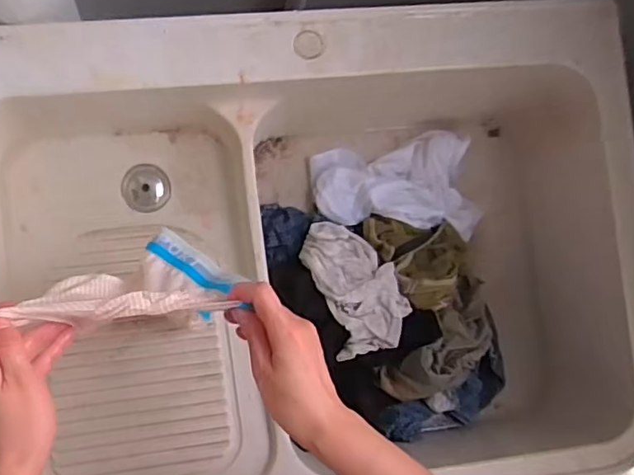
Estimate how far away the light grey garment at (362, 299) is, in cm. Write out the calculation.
Endpoints: (327, 221), (376, 351)
Physical span: about 18.9 cm
Span in the image = sqrt((376 - 327)^2 + (351 - 221)^2) = 139 px
Focal length: about 580 px
Distance from the camera = focal length * physical span / span in the image = 580 * 18.9 / 139 = 78.9 cm
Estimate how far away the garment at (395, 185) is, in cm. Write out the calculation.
Endpoints: (317, 210), (479, 210)
Physical span: about 23.7 cm
Span in the image = 479 - 317 = 162 px
Distance from the camera = focal length * physical span / span in the image = 580 * 23.7 / 162 = 84.9 cm
